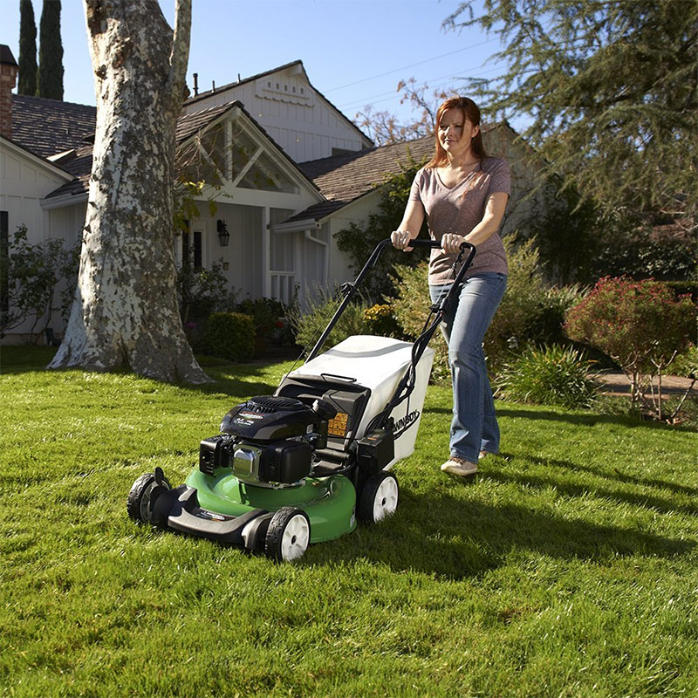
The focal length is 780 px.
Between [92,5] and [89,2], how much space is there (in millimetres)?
78

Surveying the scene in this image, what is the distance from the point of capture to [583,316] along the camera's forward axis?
724 centimetres

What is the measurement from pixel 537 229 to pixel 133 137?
41.3ft

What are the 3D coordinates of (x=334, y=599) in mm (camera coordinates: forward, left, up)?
(2734, 50, -878)

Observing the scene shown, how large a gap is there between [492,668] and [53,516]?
7.05ft

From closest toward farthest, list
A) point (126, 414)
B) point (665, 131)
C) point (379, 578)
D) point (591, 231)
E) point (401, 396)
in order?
point (379, 578) < point (401, 396) < point (126, 414) < point (665, 131) < point (591, 231)

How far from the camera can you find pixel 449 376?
884 centimetres

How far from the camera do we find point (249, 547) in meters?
3.03

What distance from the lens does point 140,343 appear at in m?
8.20

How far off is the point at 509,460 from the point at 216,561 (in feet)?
8.01

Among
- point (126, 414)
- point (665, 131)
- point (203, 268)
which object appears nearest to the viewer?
point (126, 414)

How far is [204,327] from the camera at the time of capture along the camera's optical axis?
1277cm

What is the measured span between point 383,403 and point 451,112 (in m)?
1.68

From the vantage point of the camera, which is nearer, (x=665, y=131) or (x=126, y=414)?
(x=126, y=414)

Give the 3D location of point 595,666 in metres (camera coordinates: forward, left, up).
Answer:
(2.34, -0.74, -0.95)

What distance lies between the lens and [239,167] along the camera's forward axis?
16188 millimetres

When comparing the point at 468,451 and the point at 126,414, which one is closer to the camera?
the point at 468,451

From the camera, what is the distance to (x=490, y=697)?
2.17 meters

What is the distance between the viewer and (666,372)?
914 cm

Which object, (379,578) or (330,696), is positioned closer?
(330,696)

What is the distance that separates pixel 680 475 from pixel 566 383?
331cm

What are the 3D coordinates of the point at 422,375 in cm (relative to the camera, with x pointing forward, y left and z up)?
(416, -39, -14)

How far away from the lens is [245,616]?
2564mm
